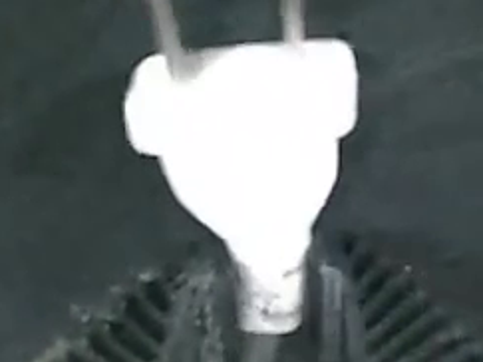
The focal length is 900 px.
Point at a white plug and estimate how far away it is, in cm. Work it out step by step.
Position in the image: (245, 122)
Edges: (130, 140), (338, 140)
Span in pixels = 338 − 130 = 208 px
Physical span ≈ 2.3 cm
Distance = focal length × physical span / span in pixels = 900 × 2.3 / 208 = 10.0 cm
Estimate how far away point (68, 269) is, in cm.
11.7
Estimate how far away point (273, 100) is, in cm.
9.6
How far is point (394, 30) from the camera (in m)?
0.096
